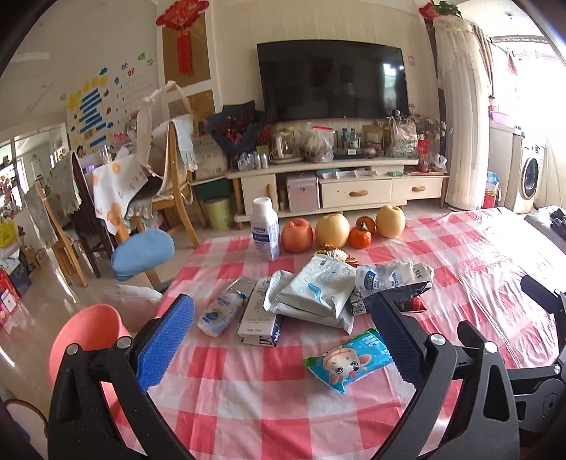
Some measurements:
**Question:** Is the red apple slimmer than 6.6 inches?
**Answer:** yes

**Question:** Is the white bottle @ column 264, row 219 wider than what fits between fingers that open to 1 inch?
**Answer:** yes

